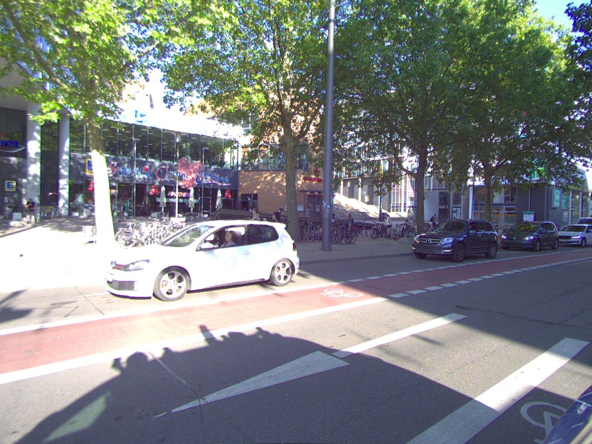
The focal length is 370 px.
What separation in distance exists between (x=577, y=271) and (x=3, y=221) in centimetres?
3267

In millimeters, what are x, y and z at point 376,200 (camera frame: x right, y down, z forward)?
(16806, -4291, 77113)

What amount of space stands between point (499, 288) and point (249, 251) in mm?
5601

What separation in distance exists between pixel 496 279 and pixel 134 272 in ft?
28.0

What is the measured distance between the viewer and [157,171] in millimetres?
40202

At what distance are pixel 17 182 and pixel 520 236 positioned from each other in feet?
115

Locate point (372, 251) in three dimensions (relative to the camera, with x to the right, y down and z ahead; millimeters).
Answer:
(3222, 1181, 15529)

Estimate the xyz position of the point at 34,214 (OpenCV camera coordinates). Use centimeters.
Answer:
(-1923, -52, 2686)

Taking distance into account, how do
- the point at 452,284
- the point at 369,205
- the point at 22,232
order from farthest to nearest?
the point at 369,205, the point at 22,232, the point at 452,284

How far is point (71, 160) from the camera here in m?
35.1

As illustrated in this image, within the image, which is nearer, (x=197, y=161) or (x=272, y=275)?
(x=272, y=275)

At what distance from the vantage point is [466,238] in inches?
549

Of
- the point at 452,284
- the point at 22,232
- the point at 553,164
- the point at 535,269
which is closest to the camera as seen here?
the point at 452,284

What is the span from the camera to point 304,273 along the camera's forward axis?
1007cm

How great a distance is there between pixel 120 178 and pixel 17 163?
10.1m

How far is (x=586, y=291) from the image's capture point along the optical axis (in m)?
7.98

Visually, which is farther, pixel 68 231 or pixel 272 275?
pixel 68 231

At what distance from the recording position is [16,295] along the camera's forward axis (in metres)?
6.82

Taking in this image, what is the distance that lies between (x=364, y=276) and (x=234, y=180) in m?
38.2

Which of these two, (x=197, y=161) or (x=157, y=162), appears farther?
(x=197, y=161)

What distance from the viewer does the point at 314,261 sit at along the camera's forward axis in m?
12.6

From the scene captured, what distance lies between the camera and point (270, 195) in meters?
45.1

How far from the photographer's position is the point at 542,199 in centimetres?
5261
